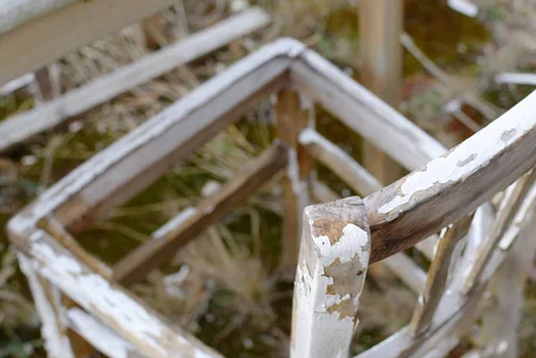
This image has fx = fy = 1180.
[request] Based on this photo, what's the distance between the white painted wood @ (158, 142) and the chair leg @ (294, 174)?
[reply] Roughly 34.6 cm.
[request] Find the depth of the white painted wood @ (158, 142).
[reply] Roughly 130.1 cm.
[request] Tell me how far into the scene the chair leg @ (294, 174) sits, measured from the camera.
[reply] Roughly 161.8 cm.
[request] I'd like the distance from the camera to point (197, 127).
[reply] Roughly 133.4 cm.
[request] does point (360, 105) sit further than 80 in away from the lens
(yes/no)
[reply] No.
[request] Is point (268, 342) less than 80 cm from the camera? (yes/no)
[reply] No.
